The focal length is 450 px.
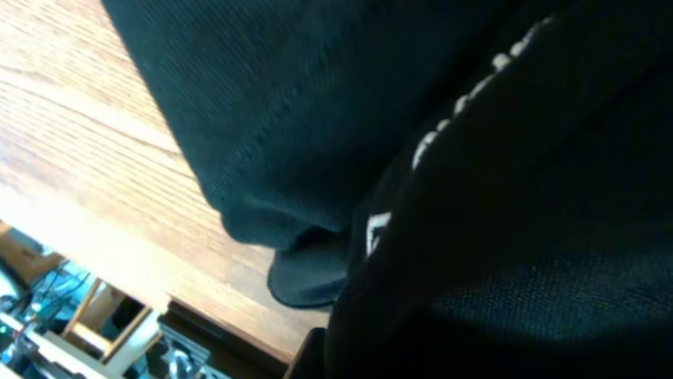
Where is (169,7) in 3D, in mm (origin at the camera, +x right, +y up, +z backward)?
(-31, 34, -85)

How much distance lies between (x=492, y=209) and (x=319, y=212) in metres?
0.046

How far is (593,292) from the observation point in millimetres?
59

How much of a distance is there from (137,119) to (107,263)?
0.233 metres

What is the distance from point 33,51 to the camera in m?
0.197

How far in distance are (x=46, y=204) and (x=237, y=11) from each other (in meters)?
0.339

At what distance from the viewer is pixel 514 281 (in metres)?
0.062

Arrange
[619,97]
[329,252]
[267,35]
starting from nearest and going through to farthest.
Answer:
[619,97] < [267,35] < [329,252]

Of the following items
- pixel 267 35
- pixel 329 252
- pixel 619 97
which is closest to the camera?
pixel 619 97

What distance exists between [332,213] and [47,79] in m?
0.179

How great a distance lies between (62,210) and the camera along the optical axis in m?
0.337

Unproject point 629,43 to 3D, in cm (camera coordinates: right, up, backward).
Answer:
(4.1, 2.0, -6.1)

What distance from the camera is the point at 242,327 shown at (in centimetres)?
32.3

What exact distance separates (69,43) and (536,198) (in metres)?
0.188

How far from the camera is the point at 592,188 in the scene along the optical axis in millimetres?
60

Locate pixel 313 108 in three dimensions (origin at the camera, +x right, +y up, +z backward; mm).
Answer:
(-4, 15, -85)

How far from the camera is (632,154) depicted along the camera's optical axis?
0.059 m

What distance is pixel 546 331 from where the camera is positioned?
0.208 ft

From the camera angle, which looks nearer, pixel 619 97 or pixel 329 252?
pixel 619 97

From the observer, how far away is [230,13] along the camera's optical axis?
0.268 ft

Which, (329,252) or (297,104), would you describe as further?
(329,252)
